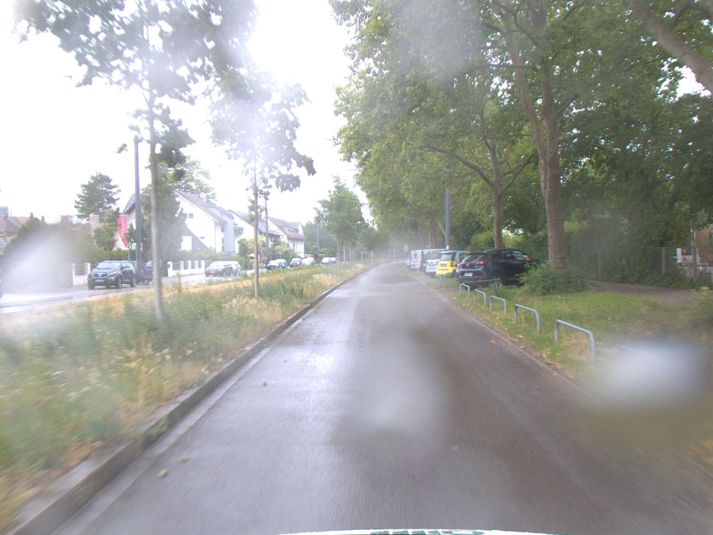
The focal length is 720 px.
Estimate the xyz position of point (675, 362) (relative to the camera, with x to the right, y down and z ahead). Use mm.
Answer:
(3703, 1053, 8197)

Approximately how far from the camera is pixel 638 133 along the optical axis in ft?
92.5

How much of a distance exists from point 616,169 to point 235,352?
23.1m

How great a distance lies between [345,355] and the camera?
10.4 meters

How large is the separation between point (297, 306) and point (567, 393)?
11126mm

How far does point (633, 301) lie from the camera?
16002 mm

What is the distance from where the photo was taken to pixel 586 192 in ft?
99.0

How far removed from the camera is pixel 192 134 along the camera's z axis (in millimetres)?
10054

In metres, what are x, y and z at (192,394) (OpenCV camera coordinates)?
(-1.60, 1.18, 7.11)

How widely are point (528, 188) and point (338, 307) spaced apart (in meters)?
25.0

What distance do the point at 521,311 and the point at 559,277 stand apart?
7.80 metres

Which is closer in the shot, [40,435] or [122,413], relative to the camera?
[40,435]

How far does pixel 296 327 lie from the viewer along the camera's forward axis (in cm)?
1444

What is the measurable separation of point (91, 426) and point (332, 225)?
4501 cm

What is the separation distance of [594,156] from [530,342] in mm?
23758

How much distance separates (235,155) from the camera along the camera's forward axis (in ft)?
54.9

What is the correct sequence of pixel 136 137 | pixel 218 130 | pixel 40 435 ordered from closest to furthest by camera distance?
1. pixel 40 435
2. pixel 136 137
3. pixel 218 130

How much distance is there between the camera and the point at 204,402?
771 centimetres

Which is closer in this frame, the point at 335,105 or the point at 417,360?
the point at 417,360

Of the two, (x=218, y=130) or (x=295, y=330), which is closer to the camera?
(x=295, y=330)

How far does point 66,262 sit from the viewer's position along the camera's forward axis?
46.6m

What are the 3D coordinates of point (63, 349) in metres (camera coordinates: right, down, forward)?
(-3.53, 0.94, 8.87)

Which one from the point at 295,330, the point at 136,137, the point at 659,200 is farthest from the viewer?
the point at 659,200
